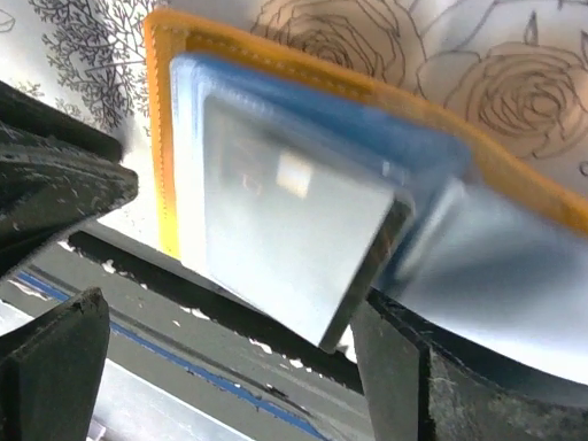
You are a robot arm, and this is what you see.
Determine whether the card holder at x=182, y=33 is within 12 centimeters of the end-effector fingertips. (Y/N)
Y
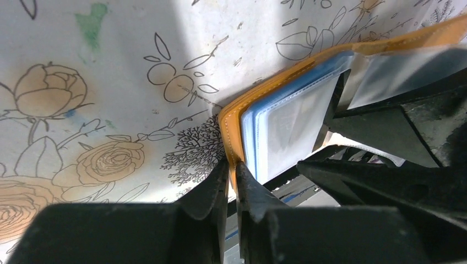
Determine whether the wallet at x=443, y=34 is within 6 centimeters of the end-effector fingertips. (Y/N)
N
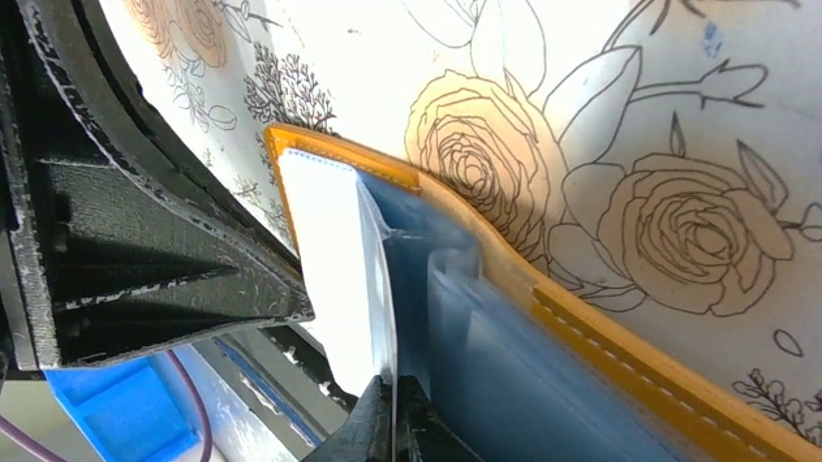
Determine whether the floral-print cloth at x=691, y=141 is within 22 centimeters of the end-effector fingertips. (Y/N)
Y
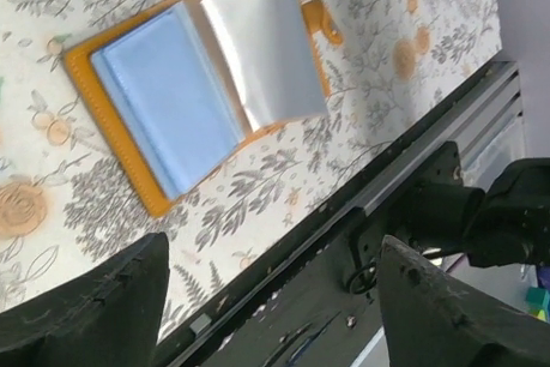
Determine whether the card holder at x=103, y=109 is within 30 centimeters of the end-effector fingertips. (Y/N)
Y
